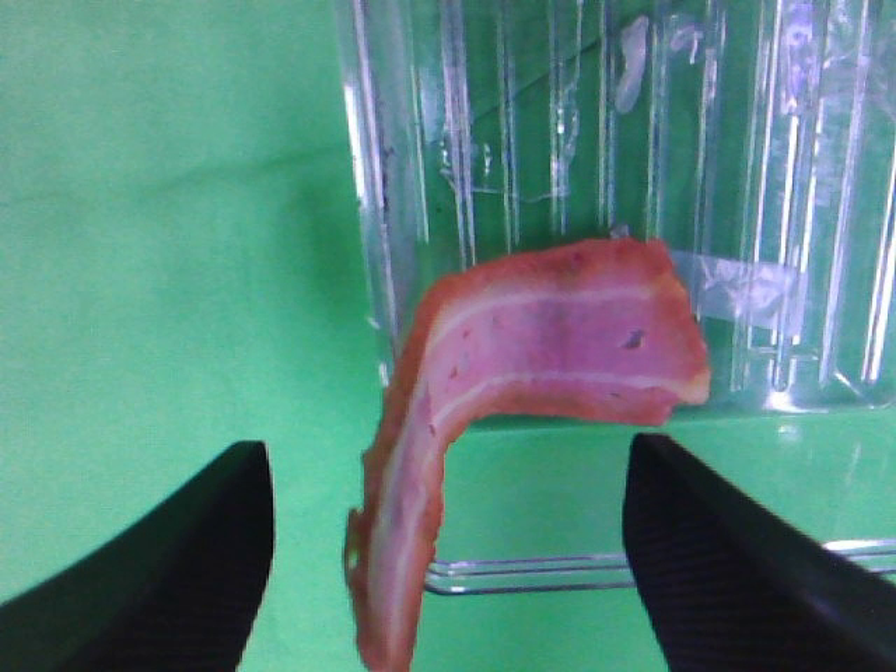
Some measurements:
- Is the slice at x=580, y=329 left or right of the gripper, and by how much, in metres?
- Right by 0.033 m
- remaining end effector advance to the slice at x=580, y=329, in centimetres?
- 5.0 cm
